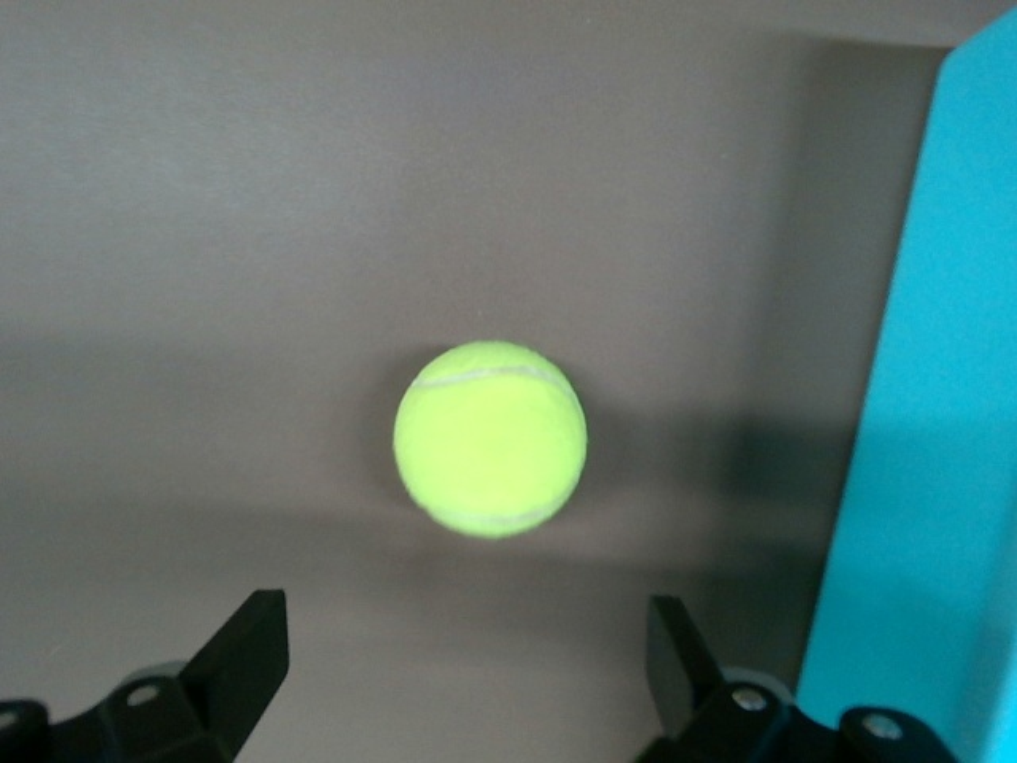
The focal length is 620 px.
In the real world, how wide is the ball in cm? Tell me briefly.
I'd estimate 6.6 cm.

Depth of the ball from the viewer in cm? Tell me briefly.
Roughly 19.9 cm.

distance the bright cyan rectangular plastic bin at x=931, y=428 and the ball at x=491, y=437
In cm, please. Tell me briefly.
Just about 14.8 cm.

